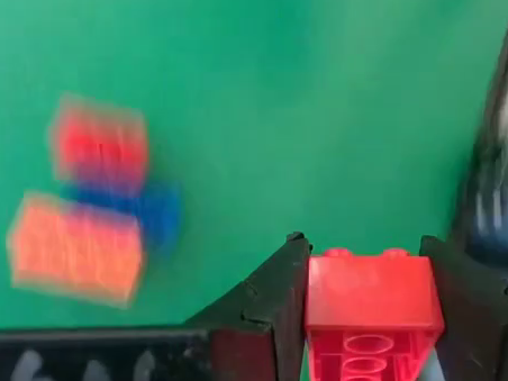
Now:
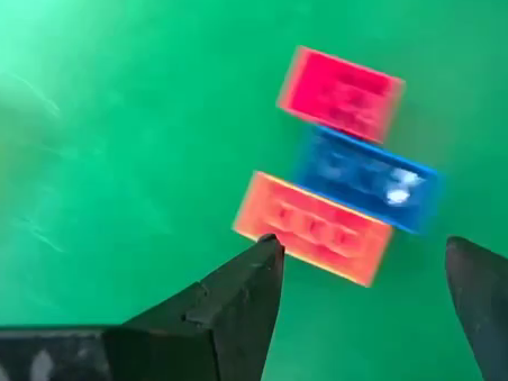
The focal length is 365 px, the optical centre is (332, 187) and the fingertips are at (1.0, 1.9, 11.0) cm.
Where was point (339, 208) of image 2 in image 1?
[104, 232]
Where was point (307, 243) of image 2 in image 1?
[74, 267]
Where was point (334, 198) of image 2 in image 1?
[100, 221]
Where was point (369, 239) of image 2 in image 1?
[128, 258]
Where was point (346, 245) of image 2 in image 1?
[109, 267]
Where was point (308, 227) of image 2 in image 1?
[75, 251]
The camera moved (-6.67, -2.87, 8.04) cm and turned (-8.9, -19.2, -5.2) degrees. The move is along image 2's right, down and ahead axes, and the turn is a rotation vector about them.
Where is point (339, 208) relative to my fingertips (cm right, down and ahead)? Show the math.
Same point in image 1: (104, 232)
Lens distortion: small
Without the rotation = (104, 232) rotated by (8.9, 19.2, 5.2) degrees = (249, 160)
Parallax in x = 249 - 339 = -90 px
Pixels from centre = 249 - 332 = -83 px
Depth = (focal length * move right - pixels from centre * move ahead) / parallax = (365 * (-6.67) - (-83) * 8.04) / (-90) = (-2434.55 - (-667.32)) / (-90) = -1767.23 / (-90) = 19.6 cm
Right of the camera = (x - centre x) * depth / focal length = (339 - 332) * 19.6 / 365 = 0.4 cm
Down from the camera = (y - centre y) * depth / focal length = (208 - 187) * 19.6 / 365 = 1.1 cm
From the fingertips = (right, down, depth) - fingertips = (0.4, 1.1, 19.6) - (1.0, 1.9, 11.0) = (-0.6, -0.8, 8.6) cm
Is that point where the fingertips would close? no
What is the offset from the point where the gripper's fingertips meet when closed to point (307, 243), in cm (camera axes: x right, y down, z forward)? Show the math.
Same point in image 1: (74, 267)
Lens distortion: small
Without the rotation = (74, 267) rotated by (8.9, 19.2, 5.2) degrees = (227, 186)
Parallax in x = 227 - 307 = -80 px
Pixels from centre = 227 - 332 = -105 px
Depth = (focal length * move right - pixels from centre * move ahead) / parallax = (365 * (-6.67) - (-105) * 8.04) / (-80) = (-2434.55 - (-844.2)) / (-80) = -1590.35 / (-80) = 19.9 cm
Right of the camera = (x - centre x) * depth / focal length = (307 - 332) * 19.9 / 365 = -1.4 cm
Down from the camera = (y - centre y) * depth / focal length = (243 - 187) * 19.9 / 365 = 3.1 cm
From the fingertips = (right, down, depth) - fingertips = (-1.4, 3.1, 19.9) - (1.0, 1.9, 11.0) = (-2.4, 1.2, 8.9) cm
Is that point where the fingertips would close? no
